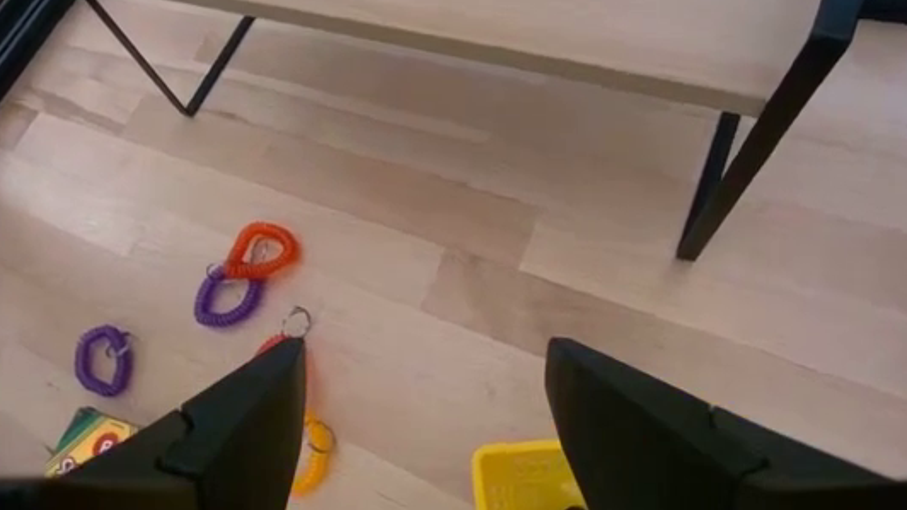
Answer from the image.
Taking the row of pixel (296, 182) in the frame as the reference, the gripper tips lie below it.
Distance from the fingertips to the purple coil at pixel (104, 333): 36.9 centimetres.
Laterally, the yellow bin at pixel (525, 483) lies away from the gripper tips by 6.5 centimetres to the right.
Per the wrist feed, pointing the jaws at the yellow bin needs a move down.
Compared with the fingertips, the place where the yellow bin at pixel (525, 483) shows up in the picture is lower.
